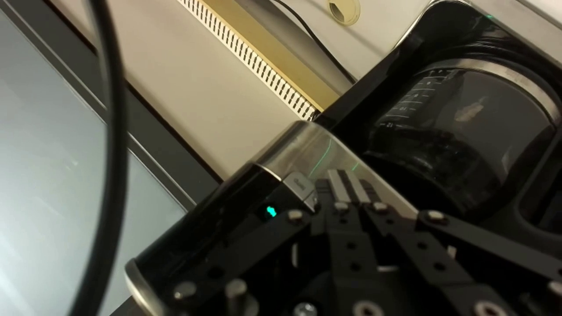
Q1. Along the viewing direction, how far away is the coffeemaker seen at (x=333, y=154)? Use centimetres.
A1. 18.8 centimetres

Q2. What is the depth value of the point at (x=255, y=249)? Use centimetres.
A2. 10.2 centimetres

Q3. closer one? the point at (x=196, y=227) / the point at (x=39, y=173)
A3. the point at (x=196, y=227)

